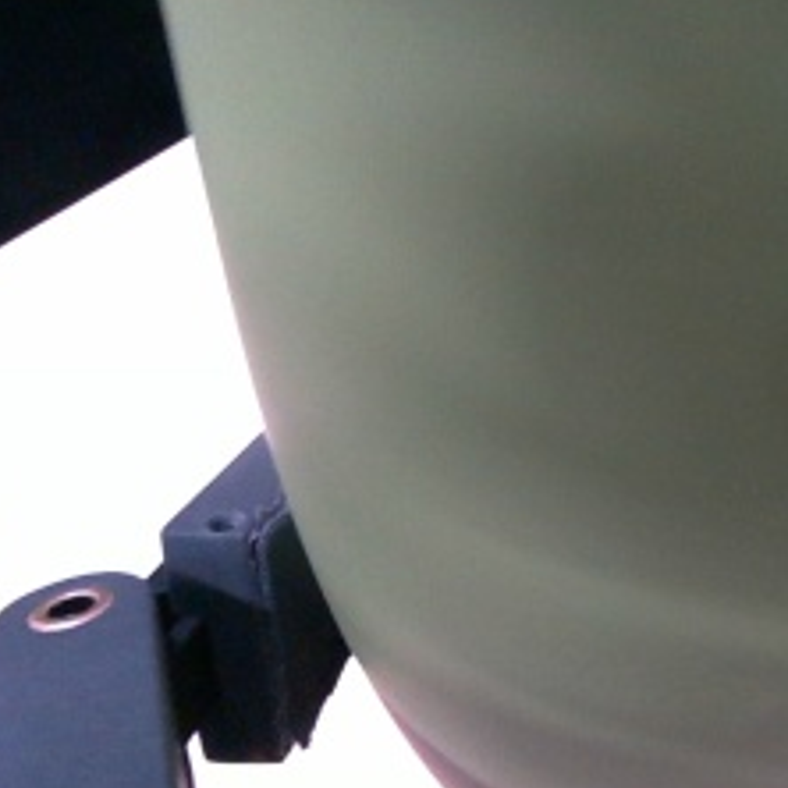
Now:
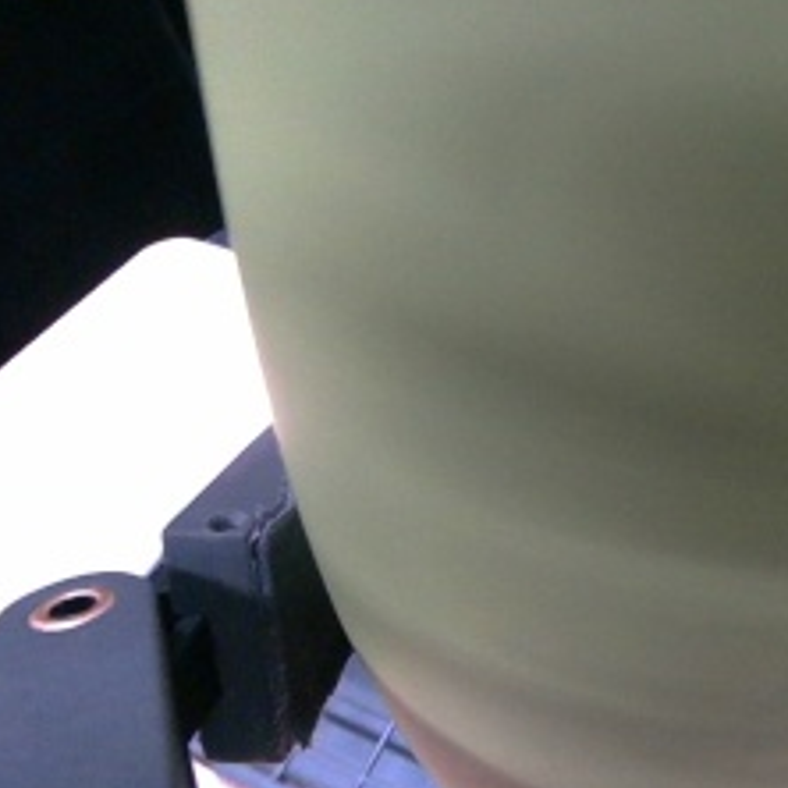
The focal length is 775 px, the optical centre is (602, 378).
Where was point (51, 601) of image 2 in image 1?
on the gripper
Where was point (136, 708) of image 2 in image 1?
on the gripper
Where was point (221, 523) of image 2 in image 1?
on the gripper
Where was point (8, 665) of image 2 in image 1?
on the gripper
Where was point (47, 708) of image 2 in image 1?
on the gripper
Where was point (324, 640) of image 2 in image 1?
on the gripper
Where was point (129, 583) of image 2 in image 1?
on the gripper
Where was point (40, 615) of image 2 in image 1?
on the gripper
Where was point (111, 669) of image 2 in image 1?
on the gripper
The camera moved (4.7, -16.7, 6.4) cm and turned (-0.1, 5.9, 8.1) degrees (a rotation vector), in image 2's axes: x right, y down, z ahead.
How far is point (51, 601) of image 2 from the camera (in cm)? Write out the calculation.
In image 1: it moves with the camera, so can't triangulate
Estimated depth ≈ 6.4 cm
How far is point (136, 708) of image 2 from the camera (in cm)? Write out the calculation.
In image 1: it moves with the camera, so can't triangulate
Estimated depth ≈ 5.4 cm
